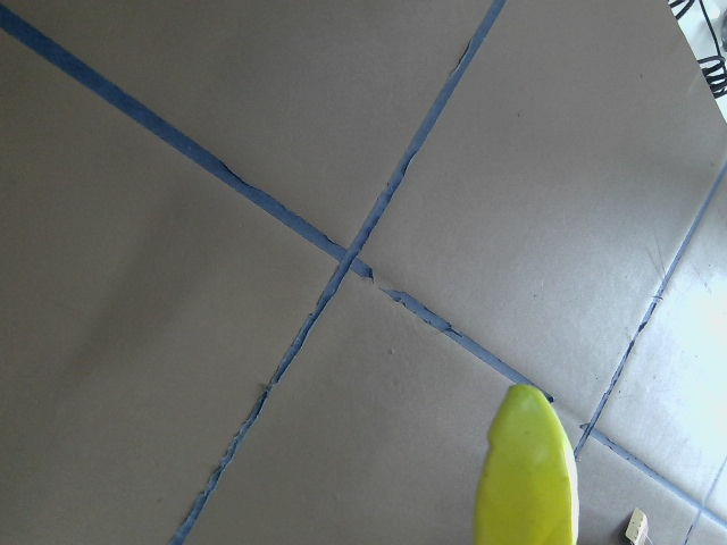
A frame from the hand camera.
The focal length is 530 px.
Seen from the camera, the spot at [559, 109] lies at a depth of 47.3 centimetres.
A string stretched from the spot at [692, 332] to the spot at [439, 102] would measure 51.3 centimetres.
The distance of the spot at [674, 200] from the spot at [694, 226] is about 6.5 centimetres.
For the spot at [674, 200] versus the spot at [306, 186], closer to the camera is the spot at [306, 186].
Looking through the camera, the spot at [439, 102] is about 40.2 centimetres away.
